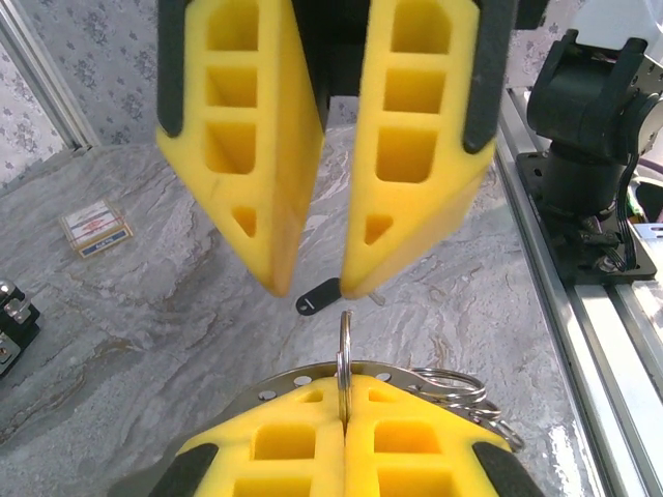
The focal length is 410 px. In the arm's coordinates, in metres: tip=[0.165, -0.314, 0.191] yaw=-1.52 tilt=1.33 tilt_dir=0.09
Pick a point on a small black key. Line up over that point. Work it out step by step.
Small black key: at (318, 298)
Going straight down, the gripper lands: below the picture
Gap right in the picture: about -0.046 m
Gap up in the picture: about 0.194 m
Picture right, in the arm's axes = (cos(yaw), sin(yaw)) = (cos(-1.52), sin(-1.52)) = (0.051, -0.999)
Picture up, in the arm's axes = (-sin(yaw), cos(yaw)) = (0.999, 0.051)
Move = gap right * picture right + gap up * picture up = -0.046 * (0.051, -0.999) + 0.194 * (0.999, 0.051) = (0.191, 0.056) m
Target = tip + move = (0.165, -0.314) + (0.191, 0.056) = (0.356, -0.258) m
Length of the move = sqrt(0.191^2 + 0.056^2) = 0.199 m
Lined up already (within 0.02 m)? 0.199 >= 0.02, so no
